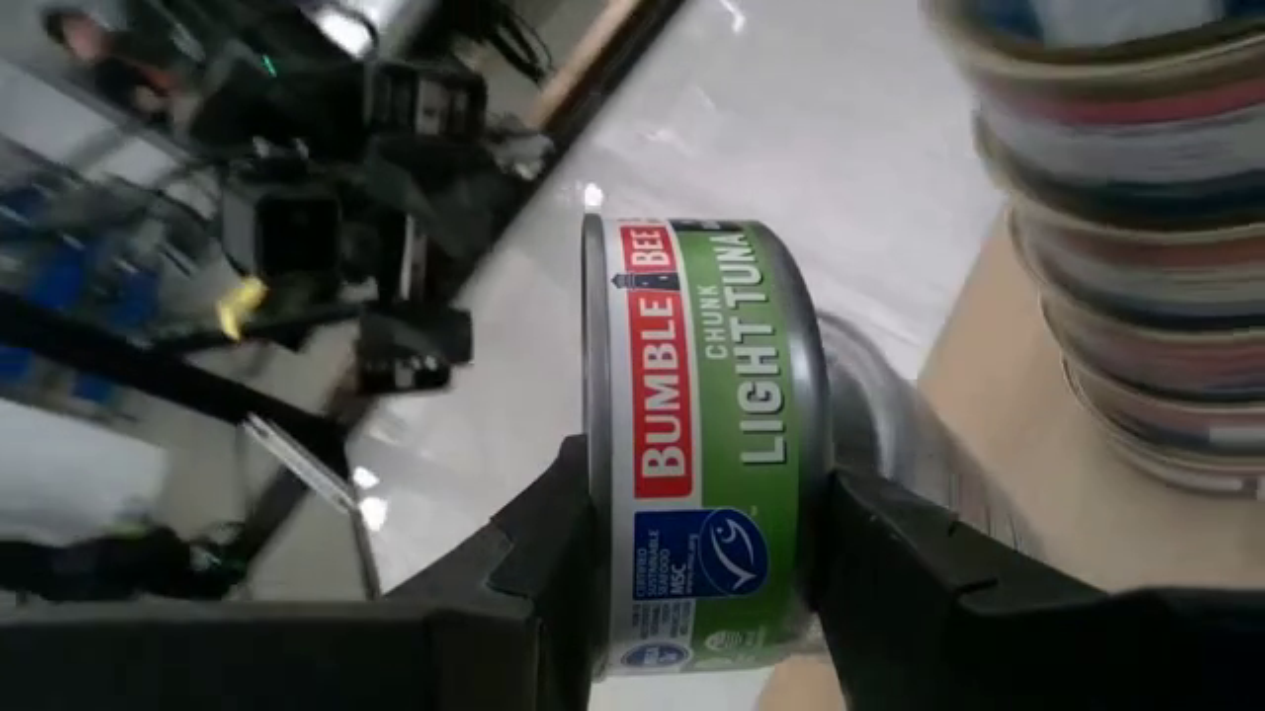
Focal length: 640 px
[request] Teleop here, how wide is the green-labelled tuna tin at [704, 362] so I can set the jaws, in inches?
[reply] 1.4
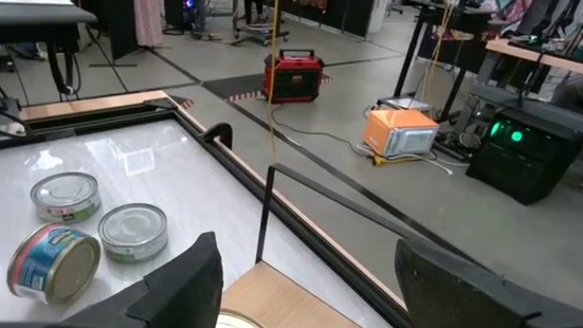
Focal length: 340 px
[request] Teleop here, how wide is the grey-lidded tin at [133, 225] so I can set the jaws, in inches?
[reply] 3.2
